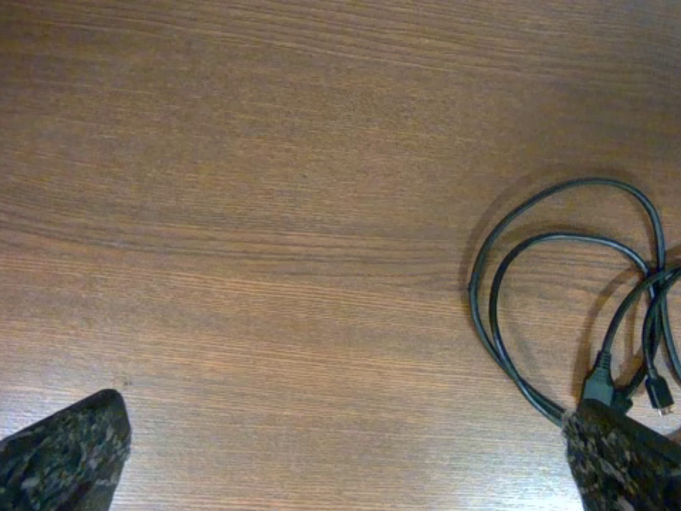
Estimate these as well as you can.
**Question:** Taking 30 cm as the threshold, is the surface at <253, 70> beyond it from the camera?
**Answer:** yes

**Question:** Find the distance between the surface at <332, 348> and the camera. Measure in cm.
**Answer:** 34.4

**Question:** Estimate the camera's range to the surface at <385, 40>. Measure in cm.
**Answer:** 35.8

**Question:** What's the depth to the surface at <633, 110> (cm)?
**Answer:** 35.6

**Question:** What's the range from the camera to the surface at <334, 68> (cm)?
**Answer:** 35.6

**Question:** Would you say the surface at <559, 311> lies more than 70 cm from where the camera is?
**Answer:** no

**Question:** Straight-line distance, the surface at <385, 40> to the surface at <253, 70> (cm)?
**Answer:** 10.5

